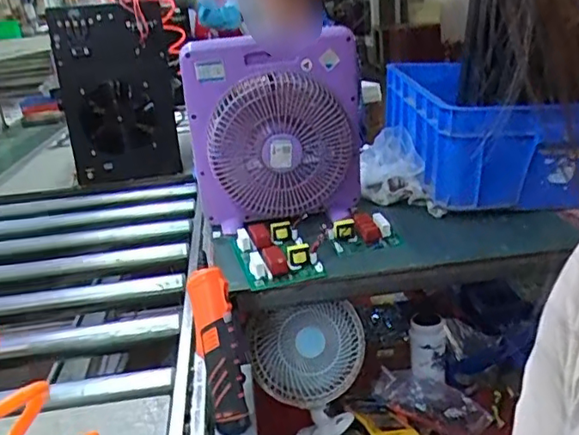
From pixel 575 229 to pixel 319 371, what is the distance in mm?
521

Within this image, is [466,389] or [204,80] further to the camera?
[466,389]

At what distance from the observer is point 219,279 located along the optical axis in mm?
702

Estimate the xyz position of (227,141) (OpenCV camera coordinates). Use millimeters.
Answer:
(-108, -132, 1014)

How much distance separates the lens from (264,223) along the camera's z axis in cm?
106.3

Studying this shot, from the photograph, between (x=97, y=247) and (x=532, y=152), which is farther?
(x=97, y=247)

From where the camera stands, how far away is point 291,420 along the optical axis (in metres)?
1.112

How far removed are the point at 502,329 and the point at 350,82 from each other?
0.720 meters

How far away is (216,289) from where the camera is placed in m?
0.700

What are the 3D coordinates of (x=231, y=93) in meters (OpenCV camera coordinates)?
(-0.103, -0.220, 1.032)

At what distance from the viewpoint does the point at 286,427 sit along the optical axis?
1106 mm

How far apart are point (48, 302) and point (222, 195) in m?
0.350

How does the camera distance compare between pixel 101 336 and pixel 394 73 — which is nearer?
pixel 101 336

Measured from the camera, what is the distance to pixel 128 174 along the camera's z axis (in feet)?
4.986

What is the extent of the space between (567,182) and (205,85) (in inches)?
26.43

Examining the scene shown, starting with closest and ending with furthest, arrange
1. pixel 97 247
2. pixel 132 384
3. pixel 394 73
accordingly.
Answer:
pixel 132 384, pixel 97 247, pixel 394 73

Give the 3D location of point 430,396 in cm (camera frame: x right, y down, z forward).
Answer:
(27.8, 35.3, 114.8)

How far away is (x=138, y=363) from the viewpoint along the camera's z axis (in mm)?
907

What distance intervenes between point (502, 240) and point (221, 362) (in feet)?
1.809

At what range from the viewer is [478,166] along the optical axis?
1044 millimetres

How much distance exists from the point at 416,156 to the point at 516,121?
0.267 metres

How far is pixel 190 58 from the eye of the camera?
3.360 feet

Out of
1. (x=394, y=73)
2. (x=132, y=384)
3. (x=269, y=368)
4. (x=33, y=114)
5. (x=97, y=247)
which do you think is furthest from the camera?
(x=33, y=114)
